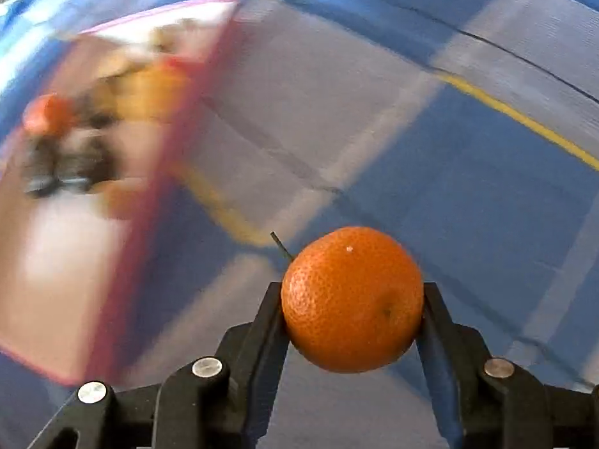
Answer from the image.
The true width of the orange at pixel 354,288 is 38 mm.
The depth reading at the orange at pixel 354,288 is 96 mm.
